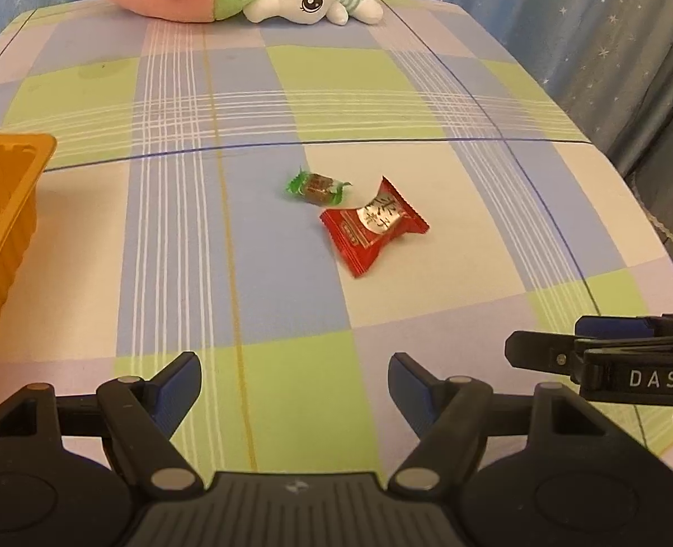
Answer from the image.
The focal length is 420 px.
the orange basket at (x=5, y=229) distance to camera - 7.1 inches
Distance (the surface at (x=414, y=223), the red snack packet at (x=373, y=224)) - 1.4 inches
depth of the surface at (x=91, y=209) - 10.8 inches
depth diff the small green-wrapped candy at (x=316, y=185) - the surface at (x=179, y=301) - 2.2 inches
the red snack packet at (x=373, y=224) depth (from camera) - 10.9 inches
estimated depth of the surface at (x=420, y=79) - 17.3 inches
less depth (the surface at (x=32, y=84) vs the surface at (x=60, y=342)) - The surface at (x=60, y=342)
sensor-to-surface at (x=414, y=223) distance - 11.5 inches
